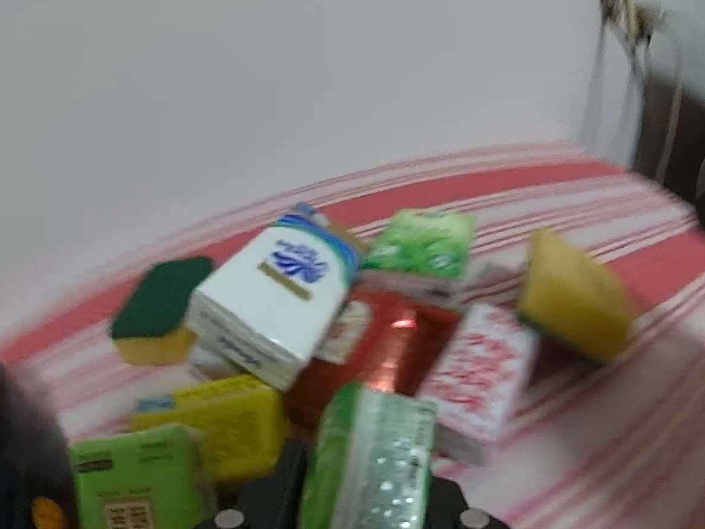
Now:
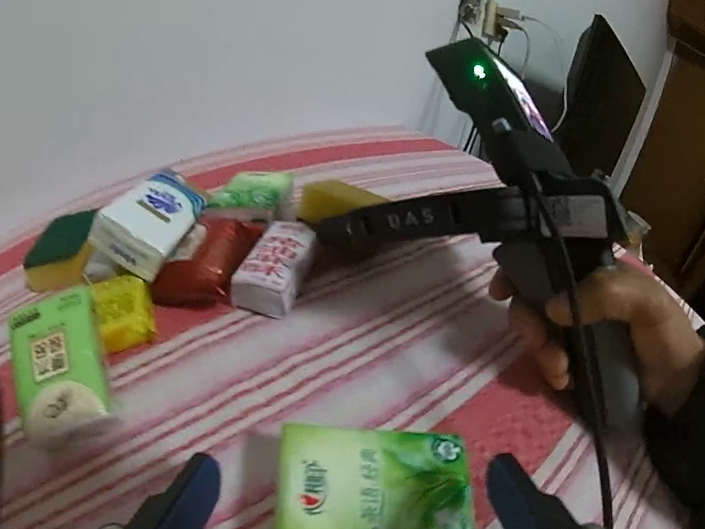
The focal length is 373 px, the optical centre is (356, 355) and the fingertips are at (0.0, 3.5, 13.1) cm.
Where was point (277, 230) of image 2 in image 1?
[478, 323]
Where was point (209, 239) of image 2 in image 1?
[372, 333]
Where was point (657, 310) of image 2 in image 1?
out of view
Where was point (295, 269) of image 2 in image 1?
[509, 398]
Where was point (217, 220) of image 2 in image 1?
[381, 295]
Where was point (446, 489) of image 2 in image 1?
out of view
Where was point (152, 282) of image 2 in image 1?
[287, 392]
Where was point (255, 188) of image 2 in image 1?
[429, 241]
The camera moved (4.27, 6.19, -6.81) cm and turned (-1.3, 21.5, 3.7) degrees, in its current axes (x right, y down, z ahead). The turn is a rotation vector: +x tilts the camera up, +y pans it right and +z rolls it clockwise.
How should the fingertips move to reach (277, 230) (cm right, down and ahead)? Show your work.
In image 1: (478, 323)
Lens distortion: small
With the camera's turn undone = (478, 323) rotated by (1.3, -21.5, -3.7) degrees = (332, 313)
Shift in y = 313 − 230 = 83 px
Pixels from centre = 313 − 355 = -42 px
Depth = (focal length × move down − pixels from centre × move ahead) ÷ shift = (373 × 6.19 − (-42) × (-6.81)) ÷ 83 = (2308.87 − 286.02) ÷ 83 = 2022.85 ÷ 83 = 24.4 cm
Right of the camera ≈ -5.4 cm
Down from the camera ≈ -8.6 cm
From the fingertips = (right, down, depth) − fingertips = (-5.4, -8.6, 24.4) − (0.0, 3.5, 13.1) = (-5.4, -12.1, 11.3) cm
Between the fingers? no
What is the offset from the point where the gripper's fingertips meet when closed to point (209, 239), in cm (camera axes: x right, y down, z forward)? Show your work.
In image 1: (372, 333)
Lens distortion: too large to triangulate
Depth ≈ 22.2 cm
Right of the camera ≈ -9.6 cm
Down from the camera ≈ -7.5 cm
From the fingertips = (right, down, depth) − fingertips = (-9.6, -7.5, 22.2) − (0.0, 3.5, 13.1) = (-9.6, -11.0, 9.1) cm
Between the fingers? no
